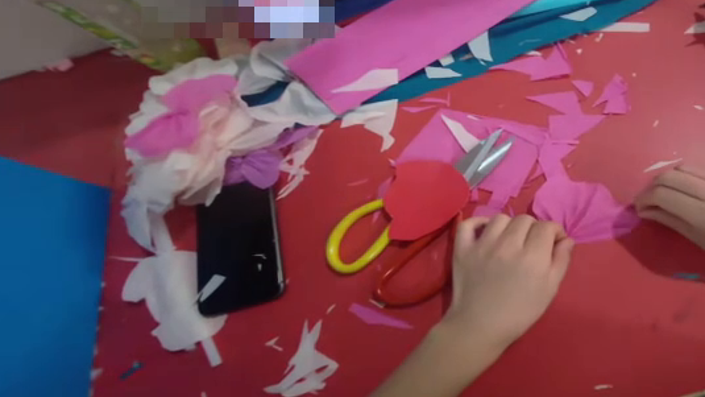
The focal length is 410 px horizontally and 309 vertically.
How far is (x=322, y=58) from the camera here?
461 millimetres

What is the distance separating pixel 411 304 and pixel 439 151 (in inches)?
6.76

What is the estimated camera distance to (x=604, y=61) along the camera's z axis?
1.091ft

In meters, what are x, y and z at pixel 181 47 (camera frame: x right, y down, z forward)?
(-0.183, -0.230, 0.555)

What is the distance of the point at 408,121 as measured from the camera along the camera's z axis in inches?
16.19

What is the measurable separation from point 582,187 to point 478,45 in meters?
0.23

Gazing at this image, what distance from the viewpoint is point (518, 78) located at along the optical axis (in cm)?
37.0

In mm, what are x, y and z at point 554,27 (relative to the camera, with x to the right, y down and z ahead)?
(197, -234, 371)

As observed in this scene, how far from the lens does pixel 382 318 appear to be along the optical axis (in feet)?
1.14

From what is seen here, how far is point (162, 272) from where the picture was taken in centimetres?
45.9

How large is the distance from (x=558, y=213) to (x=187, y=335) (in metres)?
0.33

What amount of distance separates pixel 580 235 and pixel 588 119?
140mm

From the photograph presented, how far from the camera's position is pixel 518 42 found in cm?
38.4

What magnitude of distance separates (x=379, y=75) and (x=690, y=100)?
0.30 meters

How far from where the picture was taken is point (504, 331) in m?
0.26

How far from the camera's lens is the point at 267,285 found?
0.41 metres

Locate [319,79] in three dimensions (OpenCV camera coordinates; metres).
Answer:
(-0.033, -0.163, 0.458)

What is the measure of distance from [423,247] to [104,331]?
29.4 cm
